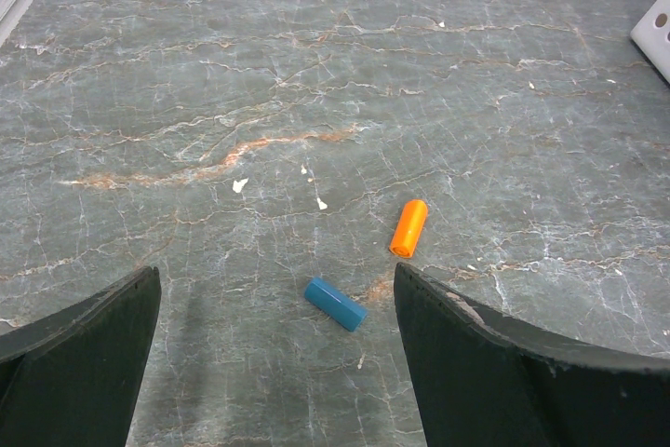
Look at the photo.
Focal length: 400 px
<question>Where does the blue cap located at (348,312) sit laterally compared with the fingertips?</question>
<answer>3.3 cm right</answer>
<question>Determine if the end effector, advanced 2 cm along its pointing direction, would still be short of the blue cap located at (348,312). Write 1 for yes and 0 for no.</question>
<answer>0</answer>
